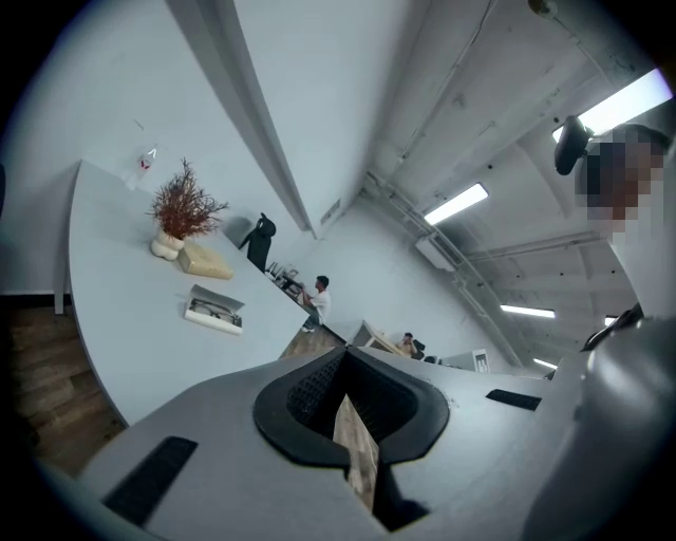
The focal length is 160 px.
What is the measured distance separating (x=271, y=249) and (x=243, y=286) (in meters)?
1.817

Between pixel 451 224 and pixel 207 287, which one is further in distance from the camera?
pixel 451 224

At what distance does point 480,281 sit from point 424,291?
155.8 centimetres

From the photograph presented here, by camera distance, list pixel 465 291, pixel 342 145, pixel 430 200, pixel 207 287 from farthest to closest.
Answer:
pixel 465 291 > pixel 430 200 > pixel 342 145 > pixel 207 287

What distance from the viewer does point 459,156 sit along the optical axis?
1585 millimetres

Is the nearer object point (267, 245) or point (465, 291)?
point (267, 245)

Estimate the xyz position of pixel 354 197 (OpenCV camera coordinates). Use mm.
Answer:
(302, -1652, 3477)

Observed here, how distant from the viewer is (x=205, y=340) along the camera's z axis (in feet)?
0.923

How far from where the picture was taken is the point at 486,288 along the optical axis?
335.2 cm

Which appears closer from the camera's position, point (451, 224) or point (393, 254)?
point (451, 224)

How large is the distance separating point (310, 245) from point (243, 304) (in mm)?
3159

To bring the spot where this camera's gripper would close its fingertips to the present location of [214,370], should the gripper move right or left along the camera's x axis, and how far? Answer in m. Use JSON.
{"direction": "left", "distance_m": 0.262}

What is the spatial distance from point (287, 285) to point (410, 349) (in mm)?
3018

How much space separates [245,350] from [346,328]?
3.352 metres

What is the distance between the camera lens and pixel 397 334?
11.634 ft

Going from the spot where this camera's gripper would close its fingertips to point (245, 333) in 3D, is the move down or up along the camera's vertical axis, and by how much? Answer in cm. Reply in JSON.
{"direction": "down", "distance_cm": 14.0}

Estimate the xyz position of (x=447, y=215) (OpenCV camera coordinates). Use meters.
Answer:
(1.559, -0.796, 2.040)

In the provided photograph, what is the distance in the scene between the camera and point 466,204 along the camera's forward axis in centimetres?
163.1

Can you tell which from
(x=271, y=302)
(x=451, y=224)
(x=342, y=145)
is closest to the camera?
(x=271, y=302)

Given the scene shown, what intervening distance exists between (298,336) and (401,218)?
3.365 meters

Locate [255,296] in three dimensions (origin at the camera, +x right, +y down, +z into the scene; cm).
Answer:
(-39.6, 12.6, 67.9)

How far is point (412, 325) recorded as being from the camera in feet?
11.733

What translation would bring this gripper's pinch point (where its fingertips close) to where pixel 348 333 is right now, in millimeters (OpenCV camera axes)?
(148, 1413, 3382)

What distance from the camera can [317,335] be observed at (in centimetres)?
291.2

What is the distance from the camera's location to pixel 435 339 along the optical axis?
11.766 feet

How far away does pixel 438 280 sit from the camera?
12.101ft

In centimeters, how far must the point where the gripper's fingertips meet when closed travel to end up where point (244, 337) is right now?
43.4
